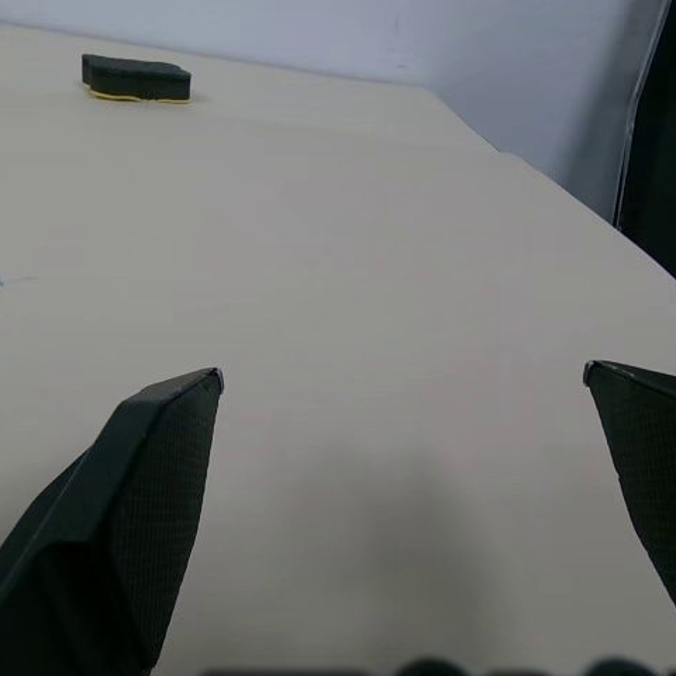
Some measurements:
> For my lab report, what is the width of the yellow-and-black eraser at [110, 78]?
approximately 3.0cm
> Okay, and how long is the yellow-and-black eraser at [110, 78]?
approximately 7.8cm
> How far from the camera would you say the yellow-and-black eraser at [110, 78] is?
approximately 40.3cm
